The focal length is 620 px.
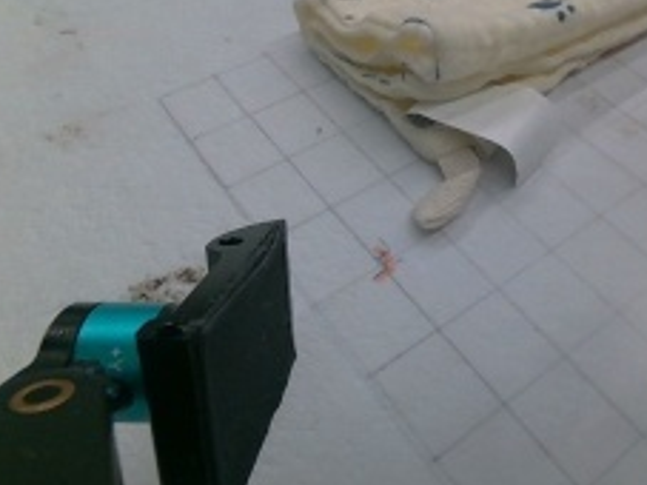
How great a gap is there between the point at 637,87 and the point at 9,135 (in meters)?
0.202

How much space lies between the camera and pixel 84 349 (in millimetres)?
82

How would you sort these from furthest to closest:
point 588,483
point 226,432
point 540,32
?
point 540,32 > point 588,483 > point 226,432

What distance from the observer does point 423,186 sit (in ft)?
0.585

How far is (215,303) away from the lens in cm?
7.8

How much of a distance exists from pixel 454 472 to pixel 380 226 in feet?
0.224

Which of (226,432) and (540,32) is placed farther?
(540,32)

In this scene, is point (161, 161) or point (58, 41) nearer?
point (161, 161)

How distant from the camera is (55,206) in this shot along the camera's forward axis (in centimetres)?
18.5

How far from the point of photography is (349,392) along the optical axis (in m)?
0.143

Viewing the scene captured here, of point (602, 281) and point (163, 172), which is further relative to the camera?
point (163, 172)

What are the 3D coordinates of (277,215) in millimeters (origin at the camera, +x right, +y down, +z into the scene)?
(-12, -8, 176)

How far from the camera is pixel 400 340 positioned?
0.149 meters

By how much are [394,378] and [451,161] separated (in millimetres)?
68

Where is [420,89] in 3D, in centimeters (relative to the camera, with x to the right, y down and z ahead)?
(2.8, -4.4, 17.5)

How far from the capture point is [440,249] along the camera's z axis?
16.4cm

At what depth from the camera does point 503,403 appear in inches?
5.38

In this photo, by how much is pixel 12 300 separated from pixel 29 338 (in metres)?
0.013

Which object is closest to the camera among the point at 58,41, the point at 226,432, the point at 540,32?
the point at 226,432

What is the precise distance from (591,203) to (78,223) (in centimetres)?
14.3

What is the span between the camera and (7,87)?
0.220 metres

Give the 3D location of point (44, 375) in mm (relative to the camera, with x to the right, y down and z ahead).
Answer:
(-30, 14, 73)

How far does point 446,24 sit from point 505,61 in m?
0.025
